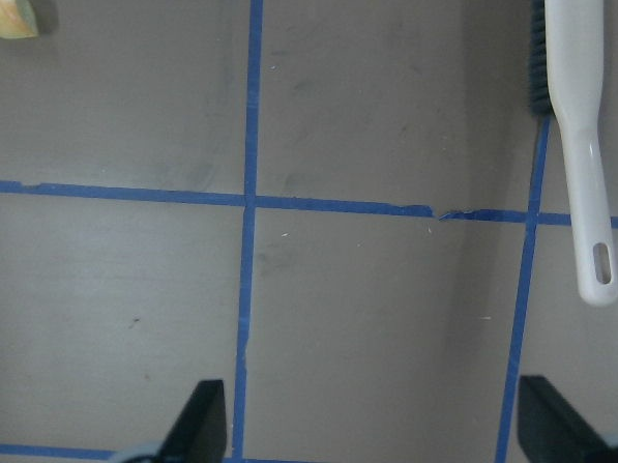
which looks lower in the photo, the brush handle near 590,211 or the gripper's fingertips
the gripper's fingertips
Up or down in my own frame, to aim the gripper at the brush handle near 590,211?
up
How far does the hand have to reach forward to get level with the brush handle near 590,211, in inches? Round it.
7 in
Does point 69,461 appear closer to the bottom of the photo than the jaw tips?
yes
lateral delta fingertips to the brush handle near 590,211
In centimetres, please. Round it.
16 cm to the right
